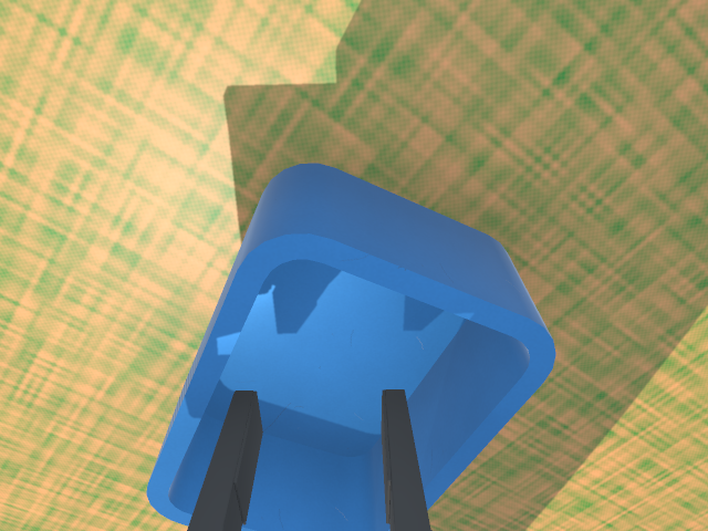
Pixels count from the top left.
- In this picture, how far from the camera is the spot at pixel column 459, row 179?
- About 5.3in.
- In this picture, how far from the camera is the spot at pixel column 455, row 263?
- About 4.6in.
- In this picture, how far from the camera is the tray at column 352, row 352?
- About 6.4in.
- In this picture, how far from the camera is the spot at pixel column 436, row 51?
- About 4.7in.
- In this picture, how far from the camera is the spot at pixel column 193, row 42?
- About 4.6in.
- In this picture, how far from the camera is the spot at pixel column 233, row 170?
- About 5.2in.
